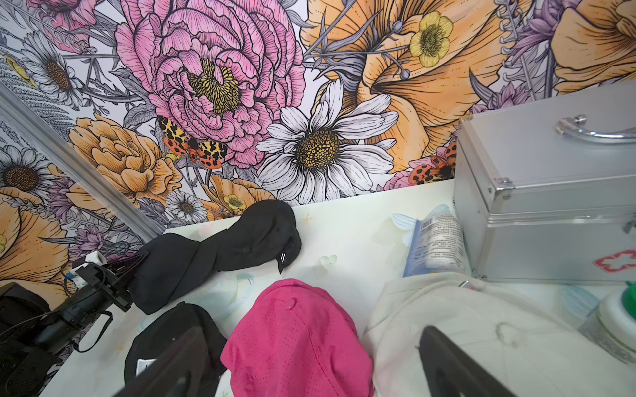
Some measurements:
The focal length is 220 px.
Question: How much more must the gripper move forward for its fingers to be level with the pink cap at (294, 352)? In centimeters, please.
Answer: 9.3 cm or so.

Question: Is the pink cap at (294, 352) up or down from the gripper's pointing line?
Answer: The gripper should go down.

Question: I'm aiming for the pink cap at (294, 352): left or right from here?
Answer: Left, no doubt.

